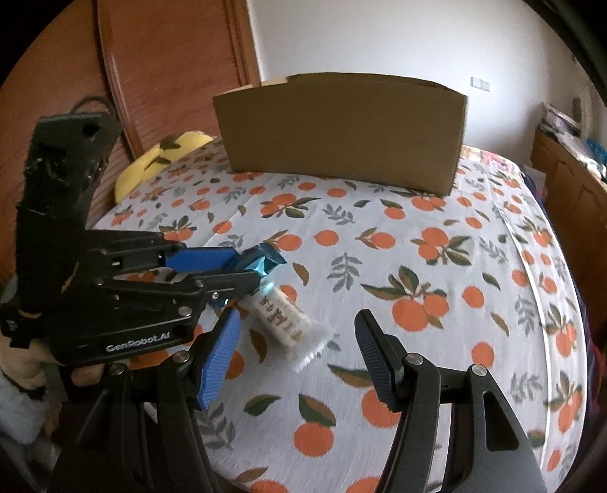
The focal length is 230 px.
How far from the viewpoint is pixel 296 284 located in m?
0.172

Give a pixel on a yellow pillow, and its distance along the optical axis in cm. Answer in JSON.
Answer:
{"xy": [164, 156], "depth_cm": 60.8}

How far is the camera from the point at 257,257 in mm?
167

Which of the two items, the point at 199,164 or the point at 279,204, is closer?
the point at 279,204

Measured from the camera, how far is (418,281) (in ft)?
0.518

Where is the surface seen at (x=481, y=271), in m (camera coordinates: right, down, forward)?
(0.156, 0.017, 0.152)

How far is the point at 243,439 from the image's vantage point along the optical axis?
9.5 centimetres

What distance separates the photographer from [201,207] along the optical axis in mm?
271

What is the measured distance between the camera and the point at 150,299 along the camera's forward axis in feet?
0.334

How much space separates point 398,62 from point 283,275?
79.45 inches

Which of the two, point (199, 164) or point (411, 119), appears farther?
point (199, 164)

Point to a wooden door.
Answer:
(160, 68)

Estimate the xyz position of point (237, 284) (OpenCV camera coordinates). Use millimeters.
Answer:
(-38, 21, 147)

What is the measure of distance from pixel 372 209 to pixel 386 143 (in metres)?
0.075

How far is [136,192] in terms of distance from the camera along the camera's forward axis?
361mm

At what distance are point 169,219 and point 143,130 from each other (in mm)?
671

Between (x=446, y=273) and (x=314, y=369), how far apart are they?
0.125 meters

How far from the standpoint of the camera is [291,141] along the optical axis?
0.859 ft

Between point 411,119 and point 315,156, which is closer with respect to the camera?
point 411,119
